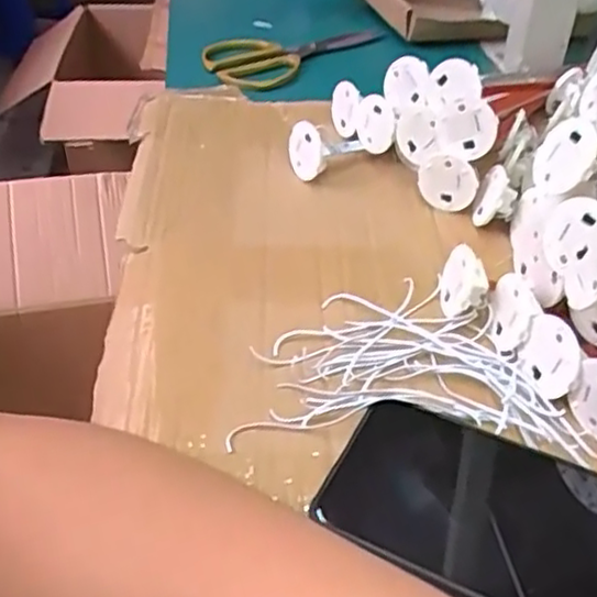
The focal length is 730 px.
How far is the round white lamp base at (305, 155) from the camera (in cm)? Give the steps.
Opposite edges: (306, 120), (306, 182)
Physical span across the view ≈ 4.2 cm
Span in pixels = 182 - 120 = 62 px
Depth = focal length × physical span / span in pixels = 730 × 4.2 / 62 = 49.5 cm
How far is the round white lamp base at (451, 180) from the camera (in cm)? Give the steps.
Opposite edges: (417, 183), (479, 183)
Physical span across the view ≈ 4.0 cm
Span in pixels = 479 - 417 = 62 px
Depth = focal length × physical span / span in pixels = 730 × 4.0 / 62 = 47.1 cm
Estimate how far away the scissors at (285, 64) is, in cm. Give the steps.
Opposite edges: (203, 50), (379, 40)
Physical span across the view ≈ 16.7 cm
Span in pixels = √((379 - 203)² + (50 - 40)²) = 176 px
Depth = focal length × physical span / span in pixels = 730 × 16.7 / 176 = 69.3 cm
